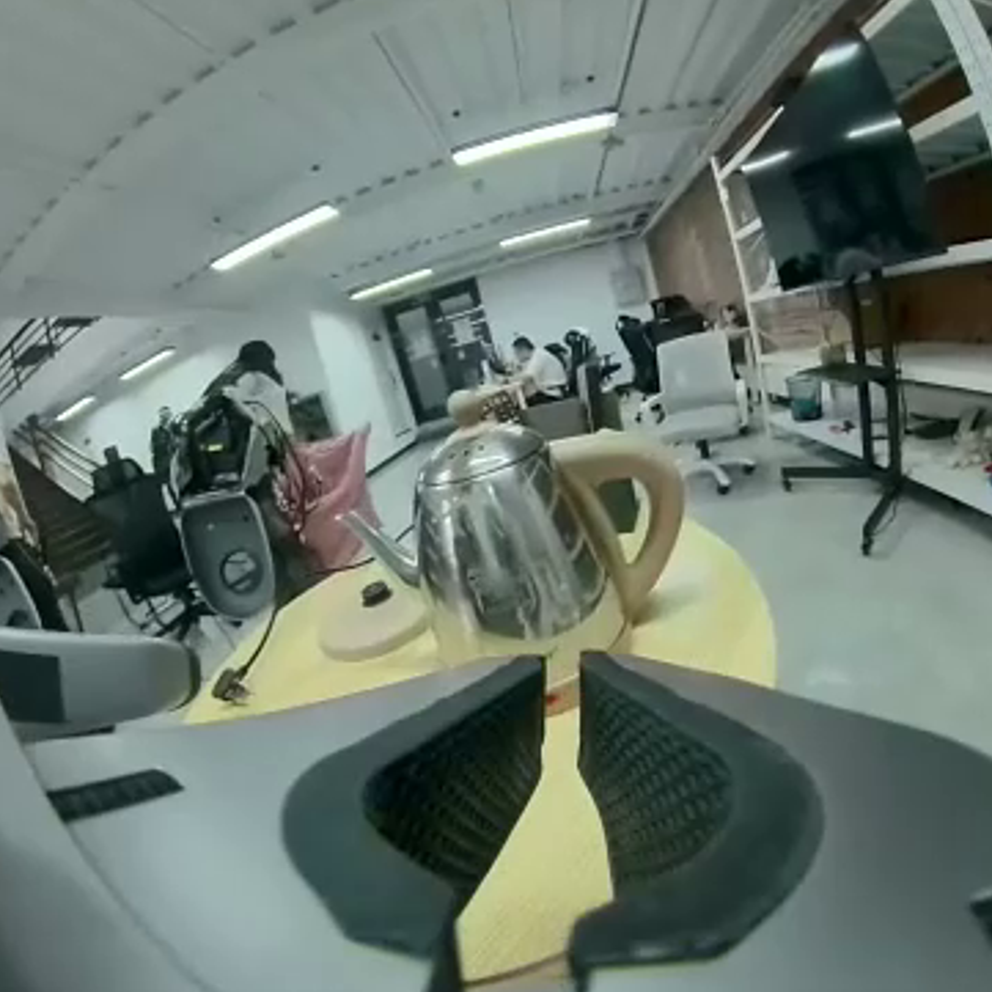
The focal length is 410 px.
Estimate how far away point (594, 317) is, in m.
5.373
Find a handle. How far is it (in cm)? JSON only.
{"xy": [597, 457], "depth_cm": 28.8}
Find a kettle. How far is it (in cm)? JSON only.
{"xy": [517, 570], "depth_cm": 25.7}
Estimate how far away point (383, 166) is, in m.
2.991
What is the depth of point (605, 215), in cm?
508.4
